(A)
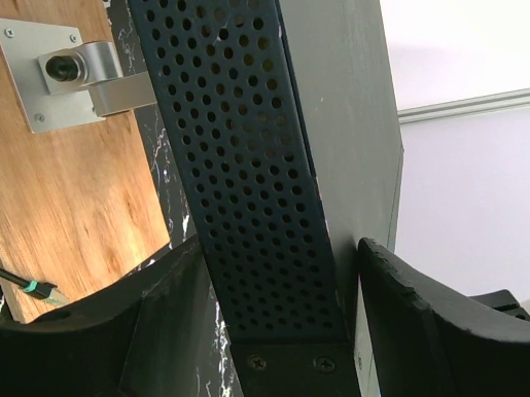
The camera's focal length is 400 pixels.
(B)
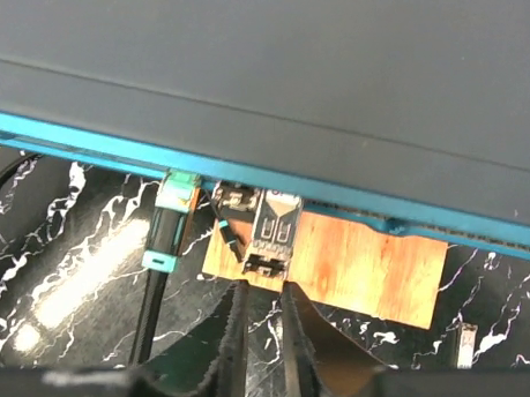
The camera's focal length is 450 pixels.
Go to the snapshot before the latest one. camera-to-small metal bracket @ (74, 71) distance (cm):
37
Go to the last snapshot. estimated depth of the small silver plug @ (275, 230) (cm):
14
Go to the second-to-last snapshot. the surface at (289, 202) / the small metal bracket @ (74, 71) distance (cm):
33
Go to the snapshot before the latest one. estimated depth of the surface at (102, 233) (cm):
44
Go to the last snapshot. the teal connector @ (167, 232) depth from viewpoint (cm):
15
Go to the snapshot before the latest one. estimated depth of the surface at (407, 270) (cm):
11
